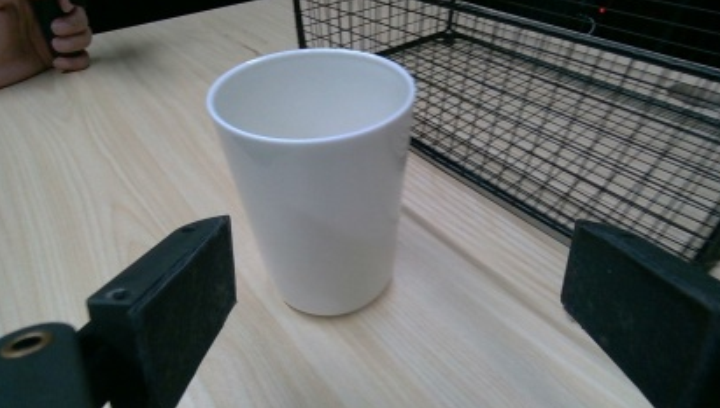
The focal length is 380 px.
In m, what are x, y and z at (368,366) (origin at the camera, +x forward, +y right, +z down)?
(0.165, 0.004, 0.071)

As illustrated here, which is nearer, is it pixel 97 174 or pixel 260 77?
pixel 260 77

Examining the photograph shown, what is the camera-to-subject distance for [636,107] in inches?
12.70

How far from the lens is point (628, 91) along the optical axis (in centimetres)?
34.0

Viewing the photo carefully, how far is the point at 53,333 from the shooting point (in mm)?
54

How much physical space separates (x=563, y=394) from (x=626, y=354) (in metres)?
0.099

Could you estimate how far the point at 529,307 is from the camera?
0.186 metres

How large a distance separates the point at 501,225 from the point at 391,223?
0.099m

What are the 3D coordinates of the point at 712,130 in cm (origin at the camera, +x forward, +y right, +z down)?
(29.7, 27.6, -5.8)

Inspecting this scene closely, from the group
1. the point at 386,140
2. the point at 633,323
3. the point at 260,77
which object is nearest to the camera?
the point at 633,323

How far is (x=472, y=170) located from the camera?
0.834 feet

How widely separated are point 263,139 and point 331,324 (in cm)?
10.4

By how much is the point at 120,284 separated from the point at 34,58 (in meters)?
0.457

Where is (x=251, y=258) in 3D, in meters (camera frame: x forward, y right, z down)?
(0.209, -0.060, 0.030)

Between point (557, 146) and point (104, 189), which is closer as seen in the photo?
point (104, 189)

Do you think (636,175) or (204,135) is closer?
(636,175)

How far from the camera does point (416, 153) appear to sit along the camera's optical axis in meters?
0.281

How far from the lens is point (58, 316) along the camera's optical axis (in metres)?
0.184

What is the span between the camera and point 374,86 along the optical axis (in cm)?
15.9

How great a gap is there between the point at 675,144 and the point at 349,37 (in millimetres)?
343

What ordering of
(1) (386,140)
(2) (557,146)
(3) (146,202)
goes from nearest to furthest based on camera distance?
(1) (386,140) → (3) (146,202) → (2) (557,146)

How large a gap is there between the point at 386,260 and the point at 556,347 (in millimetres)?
86

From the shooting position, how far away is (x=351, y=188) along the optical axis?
0.126 meters
